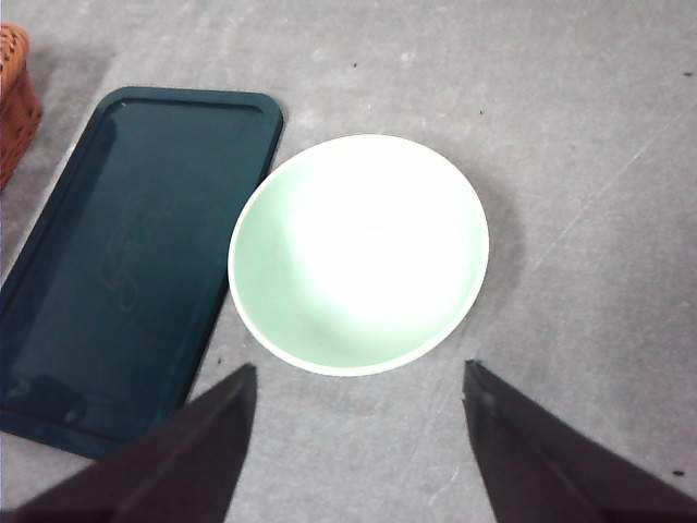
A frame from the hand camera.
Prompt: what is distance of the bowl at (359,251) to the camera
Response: Somewhere near 31.6 centimetres.

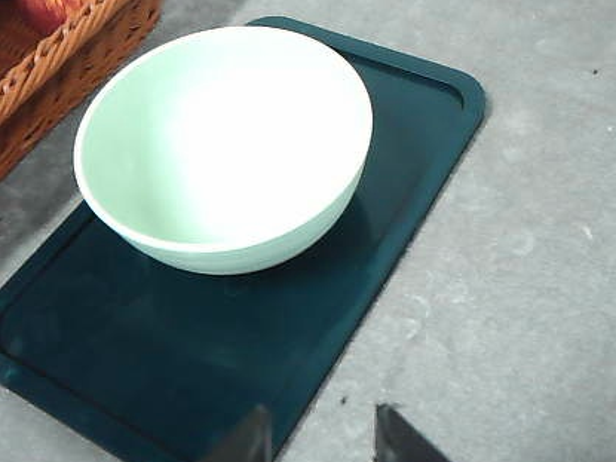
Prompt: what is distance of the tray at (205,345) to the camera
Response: Somewhere near 30.6 centimetres.

